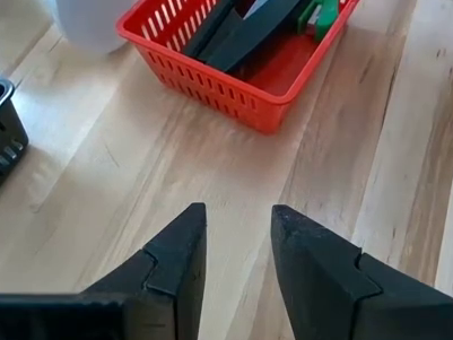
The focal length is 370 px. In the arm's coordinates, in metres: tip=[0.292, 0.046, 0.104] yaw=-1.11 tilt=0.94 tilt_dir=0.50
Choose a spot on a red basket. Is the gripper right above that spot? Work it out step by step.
Red basket: at (159, 24)
Going straight down, the gripper lands at: (238, 303)
Gap right in the picture ~ -0.043 m
Gap up in the picture ~ 0.169 m
Picture right, in the arm's axes = (cos(yaw), sin(yaw)) = (cos(-1.11), sin(-1.11)) = (0.445, -0.896)
Picture up, in the arm's axes = (-sin(yaw), cos(yaw)) = (0.896, 0.445)
Move = gap right * picture right + gap up * picture up = -0.043 * (0.445, -0.896) + 0.169 * (0.896, 0.445) = (0.132, 0.114) m
New position = tip + move = (0.292, 0.046) + (0.132, 0.114) = (0.424, 0.160) m
Length of the move = sqrt(0.132**2 + 0.114**2) = 0.174 m
Lined up (within 0.02 m)? 0.174 >= 0.02, so no
